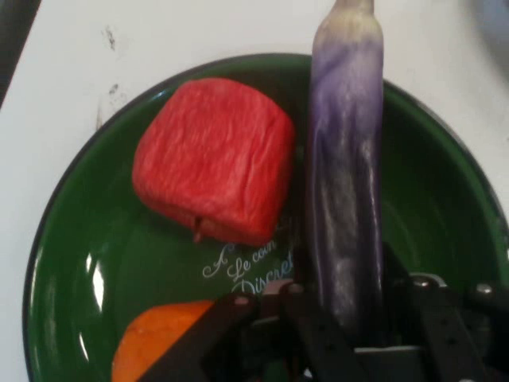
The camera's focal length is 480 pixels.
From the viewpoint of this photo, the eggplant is 0.160 m away.
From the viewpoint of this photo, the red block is 0.197 m away.
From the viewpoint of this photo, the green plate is 0.255 m away.
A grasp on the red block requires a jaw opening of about 0.068 m.
